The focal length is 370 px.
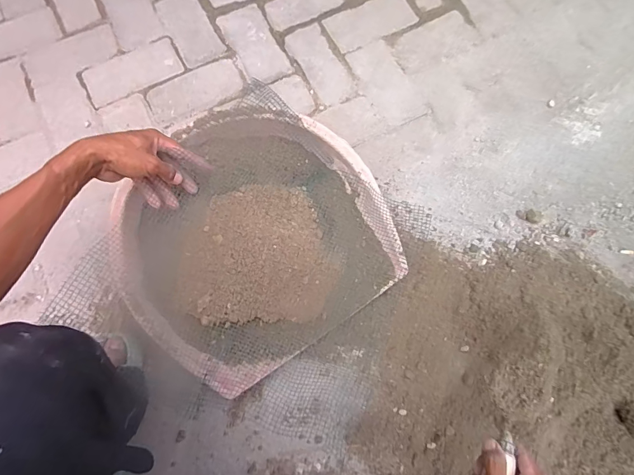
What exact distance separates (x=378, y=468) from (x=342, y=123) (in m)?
0.64

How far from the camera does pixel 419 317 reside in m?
0.66

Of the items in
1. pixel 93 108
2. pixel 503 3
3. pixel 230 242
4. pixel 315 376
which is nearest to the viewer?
pixel 230 242

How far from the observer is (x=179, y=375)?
614mm

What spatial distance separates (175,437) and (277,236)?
14.08 inches

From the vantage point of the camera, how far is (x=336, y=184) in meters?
0.68

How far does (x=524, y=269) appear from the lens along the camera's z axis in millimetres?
657

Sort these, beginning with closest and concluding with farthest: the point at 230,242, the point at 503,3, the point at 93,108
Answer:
the point at 230,242 < the point at 93,108 < the point at 503,3

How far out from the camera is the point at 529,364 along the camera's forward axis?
1.512 feet

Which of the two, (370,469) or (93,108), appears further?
(93,108)

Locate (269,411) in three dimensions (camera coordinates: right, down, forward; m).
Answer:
(-0.077, 0.284, 0.609)

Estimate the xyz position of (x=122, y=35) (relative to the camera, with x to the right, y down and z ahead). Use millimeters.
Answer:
(-440, -456, 841)

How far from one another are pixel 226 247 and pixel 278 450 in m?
0.33

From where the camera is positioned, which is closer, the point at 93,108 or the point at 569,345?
the point at 569,345

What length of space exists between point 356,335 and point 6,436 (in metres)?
0.51

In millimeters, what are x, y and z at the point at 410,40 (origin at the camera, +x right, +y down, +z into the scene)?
(212, -447, 845)

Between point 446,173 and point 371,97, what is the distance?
0.23 metres

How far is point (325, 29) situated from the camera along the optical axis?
846 mm

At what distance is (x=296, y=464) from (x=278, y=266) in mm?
311

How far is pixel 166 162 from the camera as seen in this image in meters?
0.53

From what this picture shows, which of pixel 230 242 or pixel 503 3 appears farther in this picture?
pixel 503 3

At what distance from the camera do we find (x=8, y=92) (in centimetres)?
79.8

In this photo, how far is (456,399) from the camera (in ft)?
2.06
